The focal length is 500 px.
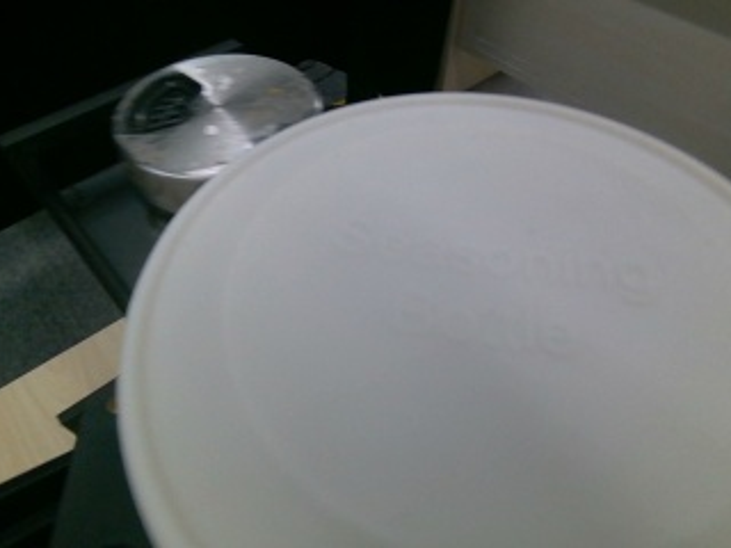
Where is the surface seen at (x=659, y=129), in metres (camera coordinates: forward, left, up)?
(1.735, -1.044, 0.516)

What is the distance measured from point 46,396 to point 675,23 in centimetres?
189.0

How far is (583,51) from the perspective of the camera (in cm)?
176.3

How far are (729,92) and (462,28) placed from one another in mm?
1006

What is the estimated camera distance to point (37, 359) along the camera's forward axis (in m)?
1.25

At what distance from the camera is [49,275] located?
1409 mm

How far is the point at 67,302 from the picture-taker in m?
1.36

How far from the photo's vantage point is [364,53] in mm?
1246

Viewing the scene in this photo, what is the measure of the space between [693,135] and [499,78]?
0.78 meters

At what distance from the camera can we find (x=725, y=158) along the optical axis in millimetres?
1641

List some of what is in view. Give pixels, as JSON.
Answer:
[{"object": "white lid", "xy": [496, 332]}]

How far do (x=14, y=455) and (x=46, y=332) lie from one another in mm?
934

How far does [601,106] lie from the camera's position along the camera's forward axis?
6.014 ft

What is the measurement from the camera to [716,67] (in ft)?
5.00

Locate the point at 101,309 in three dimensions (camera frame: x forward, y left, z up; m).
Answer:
(1.349, 0.712, -0.095)
